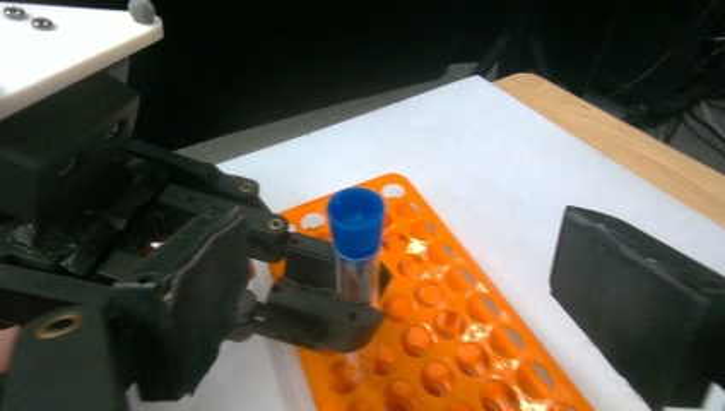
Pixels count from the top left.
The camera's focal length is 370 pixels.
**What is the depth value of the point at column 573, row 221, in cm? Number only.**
7.8

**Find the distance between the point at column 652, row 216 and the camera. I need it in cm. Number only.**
32.2

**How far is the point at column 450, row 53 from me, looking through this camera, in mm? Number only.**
1397

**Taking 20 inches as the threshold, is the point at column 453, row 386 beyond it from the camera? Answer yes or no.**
no

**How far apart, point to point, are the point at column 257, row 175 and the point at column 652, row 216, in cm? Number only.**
37.1

